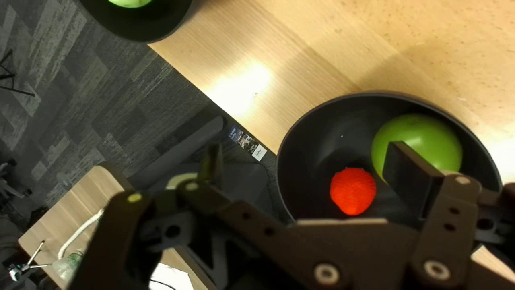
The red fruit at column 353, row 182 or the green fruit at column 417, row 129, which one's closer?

The green fruit sits closer.

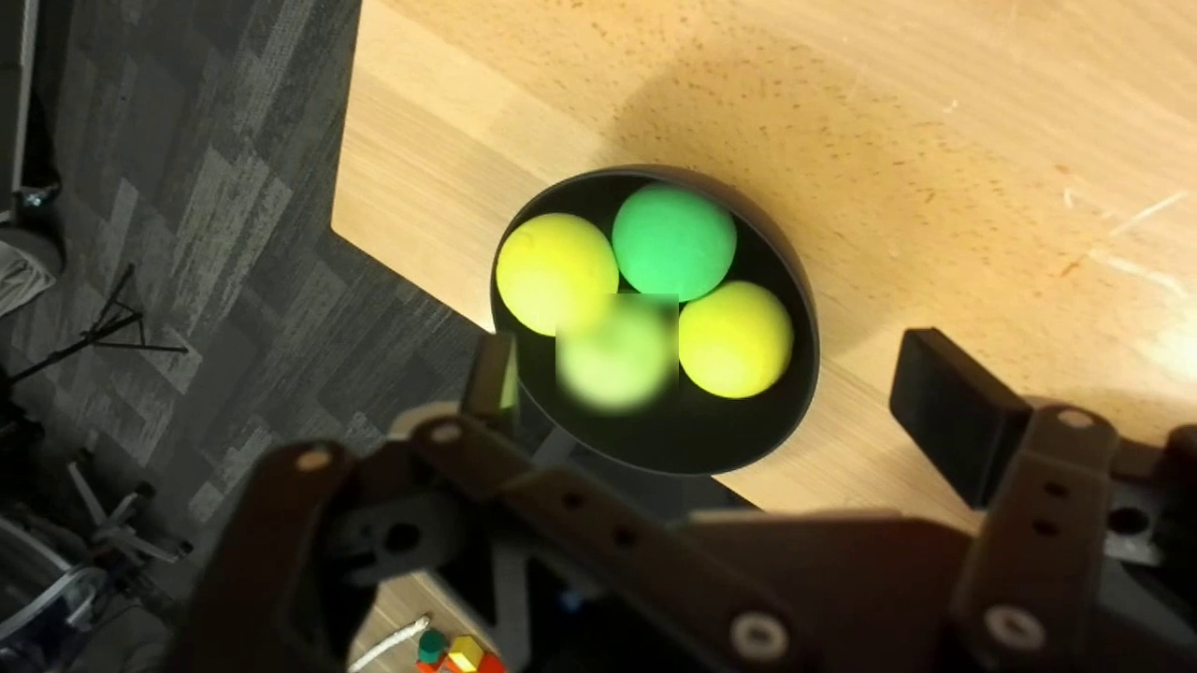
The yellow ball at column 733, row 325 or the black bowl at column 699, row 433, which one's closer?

The yellow ball sits closer.

